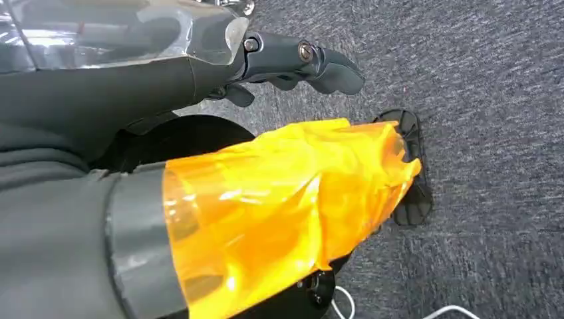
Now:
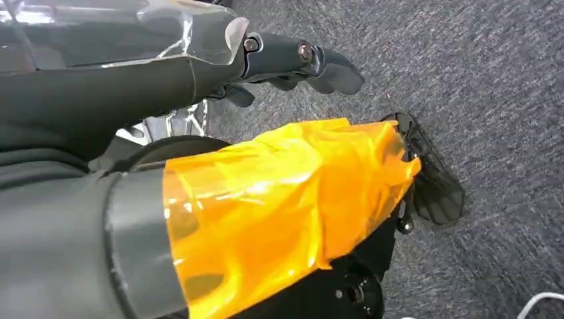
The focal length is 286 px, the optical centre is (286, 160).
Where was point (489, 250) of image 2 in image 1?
[430, 259]
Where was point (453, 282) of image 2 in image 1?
[389, 273]
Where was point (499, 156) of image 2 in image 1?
[477, 187]
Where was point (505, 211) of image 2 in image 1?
[458, 234]
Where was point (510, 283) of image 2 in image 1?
[434, 289]
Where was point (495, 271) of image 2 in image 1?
[427, 277]
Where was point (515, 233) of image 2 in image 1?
[457, 254]
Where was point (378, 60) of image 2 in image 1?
[408, 48]
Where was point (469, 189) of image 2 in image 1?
[438, 204]
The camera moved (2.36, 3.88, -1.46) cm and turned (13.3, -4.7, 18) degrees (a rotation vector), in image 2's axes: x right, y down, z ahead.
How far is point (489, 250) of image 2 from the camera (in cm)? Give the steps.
Match in image 1: (430, 259)
Lens distortion: small
With the camera's turn undone = (430, 259) rotated by (-13.3, 4.7, -18) degrees = (516, 284)
Parallax in y = 284 - 250 = 34 px
Pixels from centre = 284 - 160 = 124 px
Depth = (focal length * move down - pixels from centre * move ahead) / parallax = (286 * 3.88 - 124 * (-1.46)) / 34 = (1109.68 - (-181.04)) / 34 = 1290.72 / 34 = 38.0 cm
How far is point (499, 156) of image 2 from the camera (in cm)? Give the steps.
Match in image 1: (477, 187)
Lens distortion: small
With the camera's turn undone = (477, 187) rotated by (-13.3, 4.7, -18) degrees = (528, 188)
Parallax in y = 188 - 156 = 32 px
Pixels from centre = 188 - 160 = 28 px
Depth = (focal length * move down - pixels from centre * move ahead) / parallax = (286 * 3.88 - 28 * (-1.46)) / 32 = (1109.68 - (-40.88)) / 32 = 1150.56 / 32 = 36.0 cm
